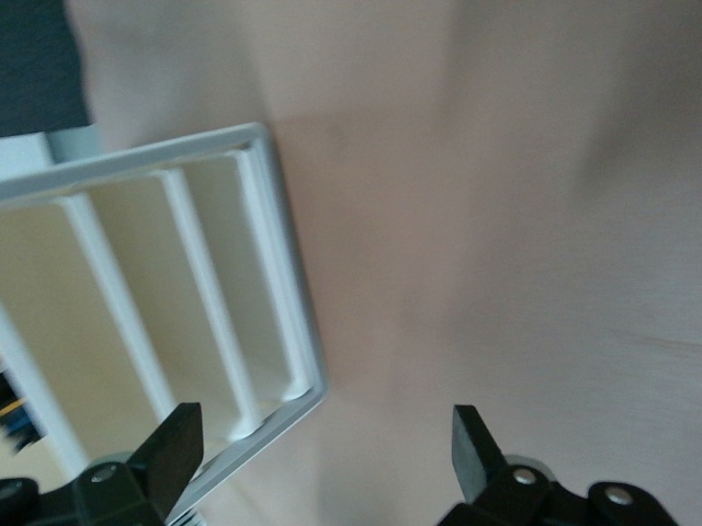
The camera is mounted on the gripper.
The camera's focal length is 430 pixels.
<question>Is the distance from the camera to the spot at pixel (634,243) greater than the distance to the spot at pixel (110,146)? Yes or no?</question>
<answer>No</answer>
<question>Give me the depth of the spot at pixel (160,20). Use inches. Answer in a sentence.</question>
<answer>The range from the camera to the spot at pixel (160,20) is 16.3 in.</answer>
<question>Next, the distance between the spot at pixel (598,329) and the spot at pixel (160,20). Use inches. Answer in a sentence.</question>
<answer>The 3D distance between the spot at pixel (598,329) and the spot at pixel (160,20) comes to 18.3 in.</answer>
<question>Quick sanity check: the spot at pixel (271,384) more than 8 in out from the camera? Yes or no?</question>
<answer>Yes</answer>
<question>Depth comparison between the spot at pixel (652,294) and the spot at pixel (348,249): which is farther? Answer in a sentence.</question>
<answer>Between the spot at pixel (348,249) and the spot at pixel (652,294), the one that lies farther from the camera is the spot at pixel (348,249).</answer>
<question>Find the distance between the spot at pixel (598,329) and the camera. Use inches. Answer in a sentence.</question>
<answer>From the lens, the spot at pixel (598,329) is about 9.1 in away.</answer>
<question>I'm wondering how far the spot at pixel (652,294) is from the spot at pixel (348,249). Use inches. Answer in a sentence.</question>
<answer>distance from the spot at pixel (348,249) to the spot at pixel (652,294) is roughly 8.3 in</answer>
